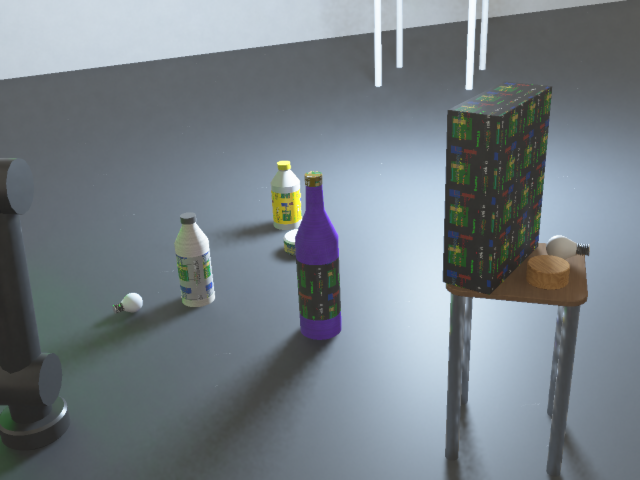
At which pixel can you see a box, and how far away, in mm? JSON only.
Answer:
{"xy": [494, 183], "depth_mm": 834}

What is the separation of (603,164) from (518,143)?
1367 millimetres

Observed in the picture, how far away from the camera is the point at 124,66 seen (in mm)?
3733

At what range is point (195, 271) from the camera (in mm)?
1420

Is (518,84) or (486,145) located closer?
(486,145)

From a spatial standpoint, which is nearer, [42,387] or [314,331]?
[42,387]

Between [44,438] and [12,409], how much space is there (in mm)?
63

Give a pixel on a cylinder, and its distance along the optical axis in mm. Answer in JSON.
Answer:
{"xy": [547, 272], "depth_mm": 890}

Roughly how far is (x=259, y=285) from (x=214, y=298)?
100 mm

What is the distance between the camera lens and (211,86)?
3.23 metres

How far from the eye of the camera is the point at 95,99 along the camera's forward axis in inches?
122.13

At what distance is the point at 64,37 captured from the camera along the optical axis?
142.71 inches

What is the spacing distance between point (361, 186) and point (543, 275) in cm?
115.6

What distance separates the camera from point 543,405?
112.7cm

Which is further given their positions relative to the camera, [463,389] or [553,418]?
[463,389]

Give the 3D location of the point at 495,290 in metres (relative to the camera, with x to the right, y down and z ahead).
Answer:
(0.215, 0.062, 0.903)

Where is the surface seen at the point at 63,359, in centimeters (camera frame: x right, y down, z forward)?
(-45.3, 21.1, 130.2)

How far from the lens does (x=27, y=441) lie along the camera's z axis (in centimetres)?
107.4

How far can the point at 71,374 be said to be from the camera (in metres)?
1.26
